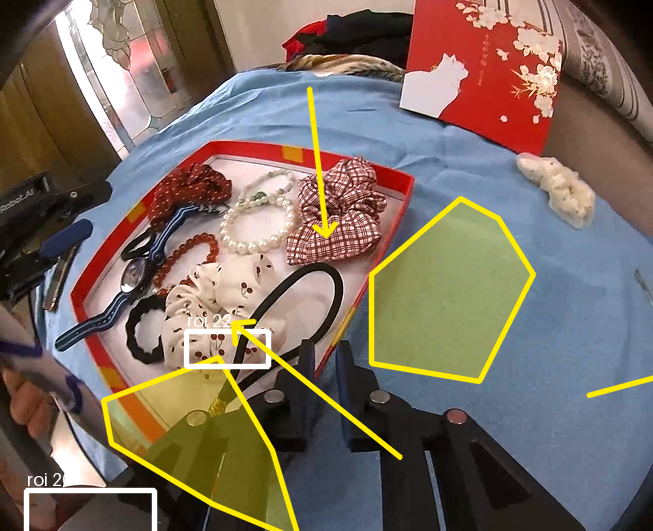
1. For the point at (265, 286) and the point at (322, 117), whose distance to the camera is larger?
The point at (322, 117).
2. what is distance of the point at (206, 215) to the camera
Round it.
Roughly 9 inches.
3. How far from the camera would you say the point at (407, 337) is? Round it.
Roughly 6 inches.
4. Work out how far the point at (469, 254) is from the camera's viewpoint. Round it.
Roughly 7 inches.
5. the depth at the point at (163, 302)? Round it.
Roughly 7 inches.
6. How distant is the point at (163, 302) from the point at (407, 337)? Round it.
Roughly 7 inches.
